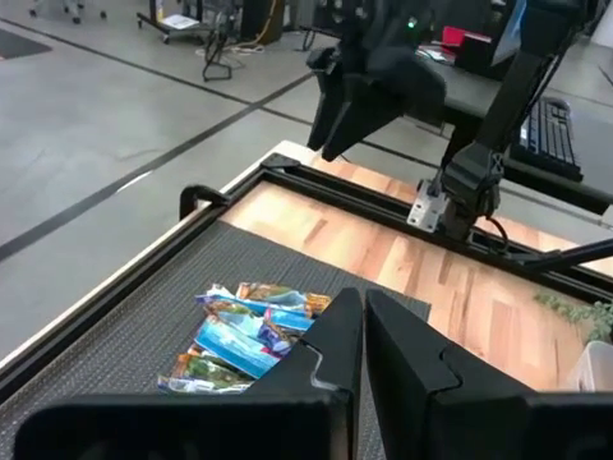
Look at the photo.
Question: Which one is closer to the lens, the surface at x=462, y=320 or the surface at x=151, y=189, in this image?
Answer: The surface at x=462, y=320.

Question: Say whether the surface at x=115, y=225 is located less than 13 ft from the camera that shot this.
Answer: Yes.

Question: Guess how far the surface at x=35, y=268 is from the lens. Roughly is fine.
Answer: 5 ft.

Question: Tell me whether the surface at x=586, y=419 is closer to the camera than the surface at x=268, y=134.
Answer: Yes.

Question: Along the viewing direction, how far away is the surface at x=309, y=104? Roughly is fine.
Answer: 11 ft.

